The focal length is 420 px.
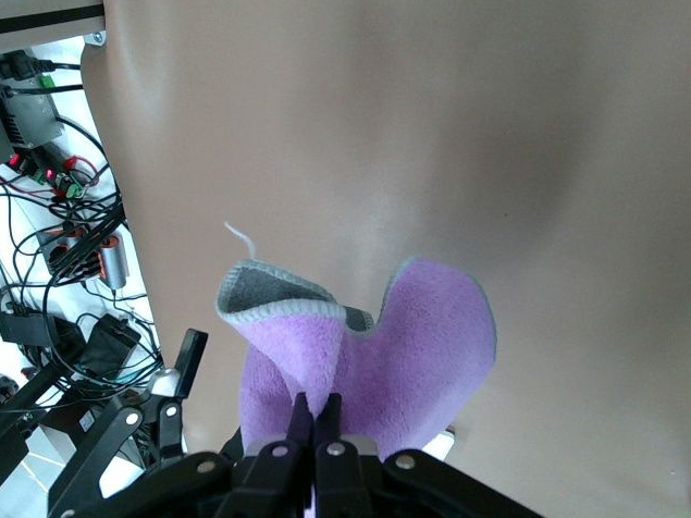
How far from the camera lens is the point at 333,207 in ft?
1.523

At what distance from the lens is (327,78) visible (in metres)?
0.391

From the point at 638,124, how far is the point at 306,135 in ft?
0.955

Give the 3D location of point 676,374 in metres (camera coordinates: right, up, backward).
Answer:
(0.351, -0.123, -0.441)

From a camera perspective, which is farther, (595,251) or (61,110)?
(61,110)

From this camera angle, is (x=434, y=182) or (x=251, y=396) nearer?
(x=251, y=396)

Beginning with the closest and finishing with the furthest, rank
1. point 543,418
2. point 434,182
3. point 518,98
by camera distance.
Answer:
point 518,98, point 434,182, point 543,418

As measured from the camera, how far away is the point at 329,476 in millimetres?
102

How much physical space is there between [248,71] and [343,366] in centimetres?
34.2

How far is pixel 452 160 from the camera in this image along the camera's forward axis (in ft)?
1.300

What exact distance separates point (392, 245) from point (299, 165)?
0.433ft

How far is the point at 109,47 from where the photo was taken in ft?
1.426

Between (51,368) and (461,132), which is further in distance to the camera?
(51,368)

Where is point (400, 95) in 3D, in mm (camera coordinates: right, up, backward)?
(50, 148, -378)

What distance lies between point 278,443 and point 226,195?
1.384 ft

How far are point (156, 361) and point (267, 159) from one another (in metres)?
0.586

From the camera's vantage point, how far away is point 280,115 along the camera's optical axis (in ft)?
1.392

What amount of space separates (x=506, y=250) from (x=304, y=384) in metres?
0.333

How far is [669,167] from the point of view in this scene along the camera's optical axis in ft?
1.128

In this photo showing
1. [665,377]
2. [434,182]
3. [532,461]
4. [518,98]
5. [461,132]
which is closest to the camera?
[518,98]

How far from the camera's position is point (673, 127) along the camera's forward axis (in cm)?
32.9

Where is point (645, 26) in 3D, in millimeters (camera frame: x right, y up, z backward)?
(220, 171, -306)

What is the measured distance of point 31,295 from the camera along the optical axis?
2.732 ft
